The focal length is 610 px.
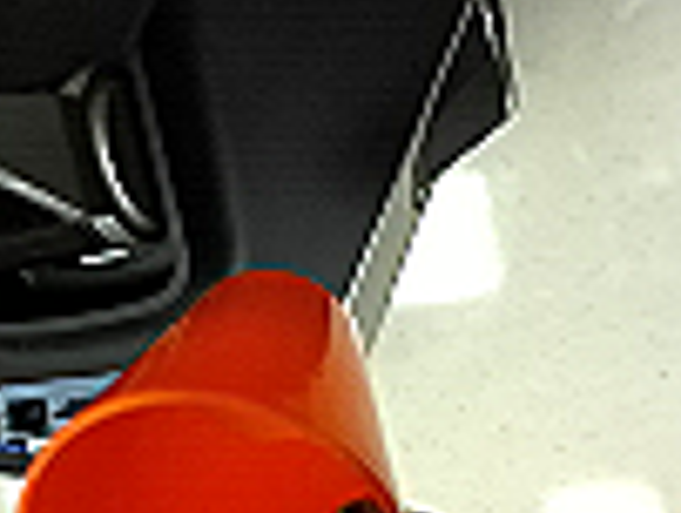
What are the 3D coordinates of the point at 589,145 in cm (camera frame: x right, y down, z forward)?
(26.9, -12.1, 68.7)

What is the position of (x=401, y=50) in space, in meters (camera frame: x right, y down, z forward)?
(0.039, -0.134, 0.403)

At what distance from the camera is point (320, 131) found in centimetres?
41.5

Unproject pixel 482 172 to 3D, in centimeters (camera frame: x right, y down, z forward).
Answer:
(16.1, -9.7, 71.5)

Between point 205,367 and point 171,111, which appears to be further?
point 171,111

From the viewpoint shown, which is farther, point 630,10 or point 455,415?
point 455,415

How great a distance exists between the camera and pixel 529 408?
0.760m

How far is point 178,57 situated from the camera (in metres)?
0.425

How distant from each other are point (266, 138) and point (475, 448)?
0.536 m

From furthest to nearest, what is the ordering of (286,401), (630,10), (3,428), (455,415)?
(455,415), (630,10), (3,428), (286,401)

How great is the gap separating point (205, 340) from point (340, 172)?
0.278 metres

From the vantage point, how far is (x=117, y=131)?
37.8cm

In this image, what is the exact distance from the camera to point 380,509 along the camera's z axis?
0.112m

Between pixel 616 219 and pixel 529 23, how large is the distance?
0.233 meters

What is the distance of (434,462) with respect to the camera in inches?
31.45

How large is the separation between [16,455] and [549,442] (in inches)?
23.44

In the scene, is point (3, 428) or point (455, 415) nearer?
point (3, 428)

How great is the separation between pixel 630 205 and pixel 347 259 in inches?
16.41

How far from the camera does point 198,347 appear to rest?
146 millimetres

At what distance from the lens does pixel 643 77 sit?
0.664 meters

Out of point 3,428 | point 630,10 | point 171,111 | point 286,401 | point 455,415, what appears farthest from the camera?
point 455,415

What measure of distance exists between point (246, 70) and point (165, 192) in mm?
101

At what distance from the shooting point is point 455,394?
775 mm
